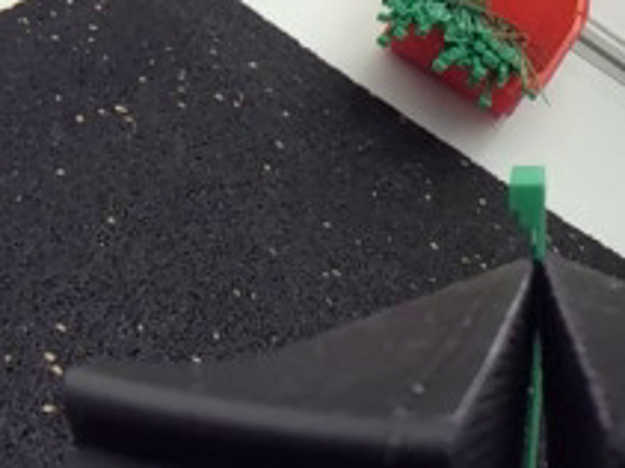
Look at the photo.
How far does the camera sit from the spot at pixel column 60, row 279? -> 12.1 in
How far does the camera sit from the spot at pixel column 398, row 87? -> 21.3 in
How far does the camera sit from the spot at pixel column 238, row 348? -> 12.8 in
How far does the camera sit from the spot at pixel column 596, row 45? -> 29.2 in
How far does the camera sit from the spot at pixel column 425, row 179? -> 18.1 in
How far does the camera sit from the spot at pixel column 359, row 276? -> 15.1 in
